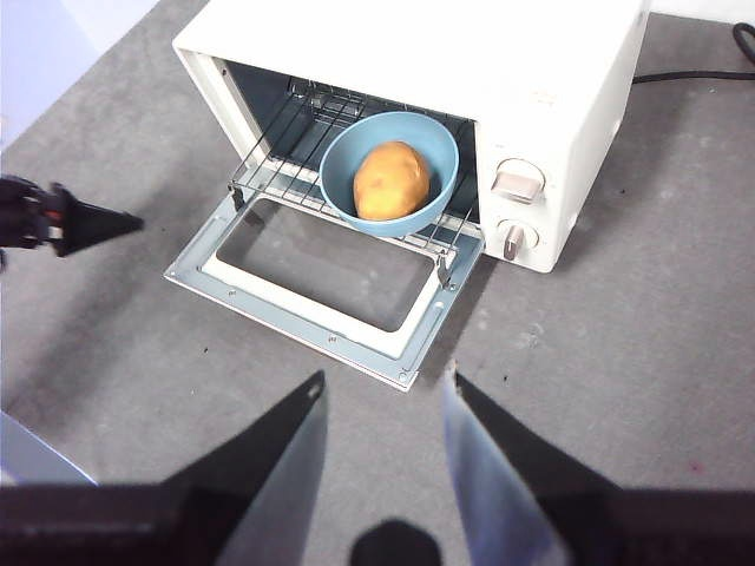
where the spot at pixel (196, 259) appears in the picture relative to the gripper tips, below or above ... above
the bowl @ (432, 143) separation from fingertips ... 0.36 m
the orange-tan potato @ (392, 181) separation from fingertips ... 0.34 m
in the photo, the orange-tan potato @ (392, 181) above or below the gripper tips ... above
